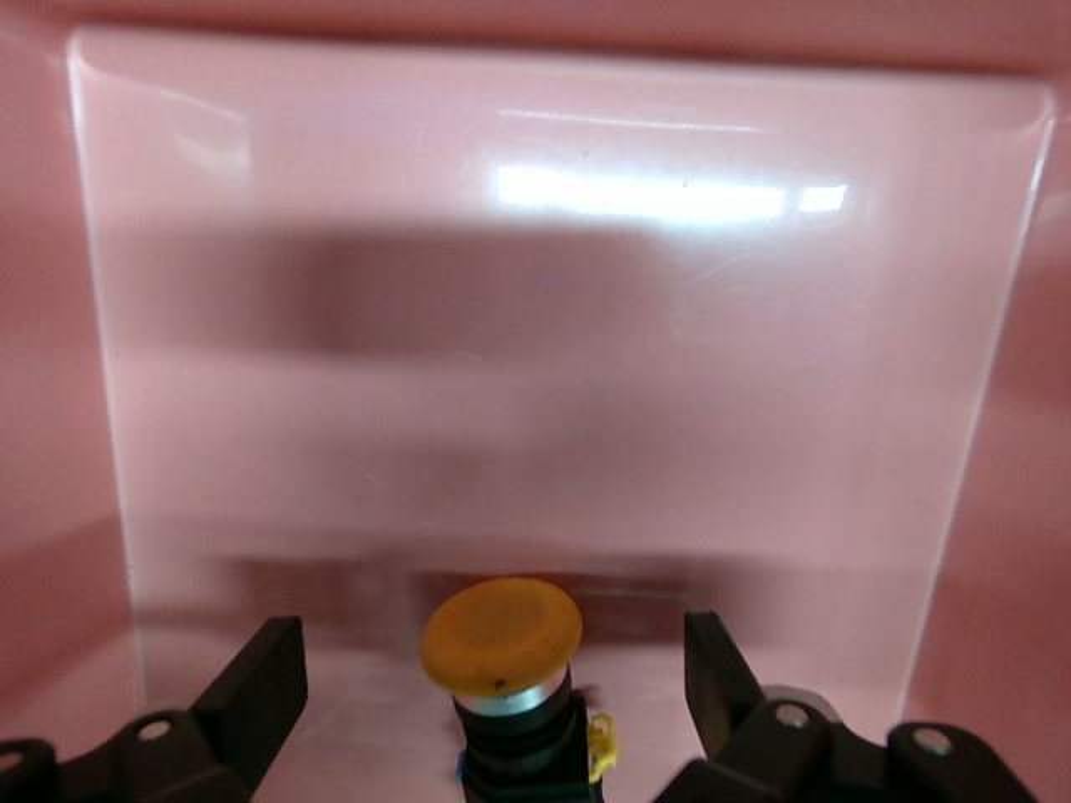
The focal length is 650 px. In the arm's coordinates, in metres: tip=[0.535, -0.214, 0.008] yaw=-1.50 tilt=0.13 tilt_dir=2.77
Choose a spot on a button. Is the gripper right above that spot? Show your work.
Button: pixel (504, 633)
Where the gripper would land: (497, 639)
Error right in the image: about 0.002 m
Error up in the image: about 0.004 m
Image right, in the arm's axes = (cos(yaw), sin(yaw)) = (cos(-1.50), sin(-1.50)) = (0.071, -0.997)
Image up, in the arm's axes = (-sin(yaw), cos(yaw)) = (0.997, 0.071)
Move = error right * image right + error up * image up = 0.002 * (0.071, -0.997) + 0.004 * (0.997, 0.071) = (0.004, -0.002) m
Goal = tip + move = (0.535, -0.214) + (0.004, -0.002) = (0.539, -0.216) m
Length of the move = sqrt(0.004^2 + (-0.002)^2) = 0.004 m
Lined up (within 0.02 m)? 0.004 < 0.02, so yes
